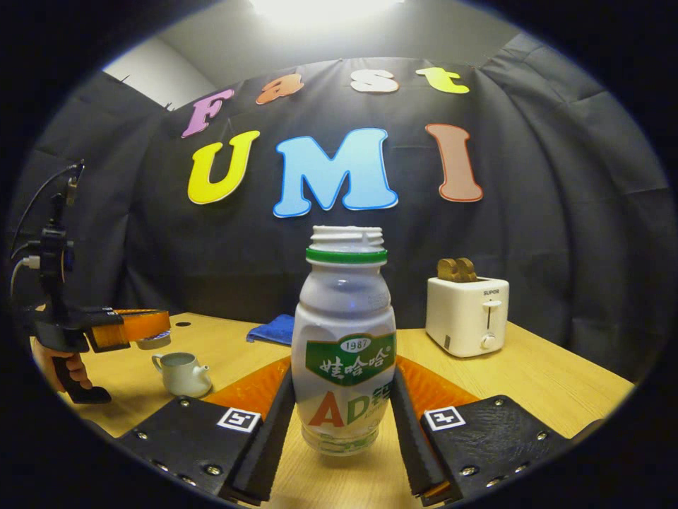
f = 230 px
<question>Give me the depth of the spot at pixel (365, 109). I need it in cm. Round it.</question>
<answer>roughly 62 cm</answer>
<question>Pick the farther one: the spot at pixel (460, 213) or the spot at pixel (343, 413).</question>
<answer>the spot at pixel (460, 213)</answer>
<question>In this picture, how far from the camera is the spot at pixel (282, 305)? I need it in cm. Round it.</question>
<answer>roughly 65 cm</answer>
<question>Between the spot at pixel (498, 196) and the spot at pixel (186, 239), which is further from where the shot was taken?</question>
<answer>the spot at pixel (186, 239)</answer>
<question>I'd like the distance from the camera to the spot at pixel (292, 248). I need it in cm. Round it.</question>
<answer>roughly 63 cm</answer>
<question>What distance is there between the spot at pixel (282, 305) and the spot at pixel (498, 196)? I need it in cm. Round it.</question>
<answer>roughly 77 cm</answer>
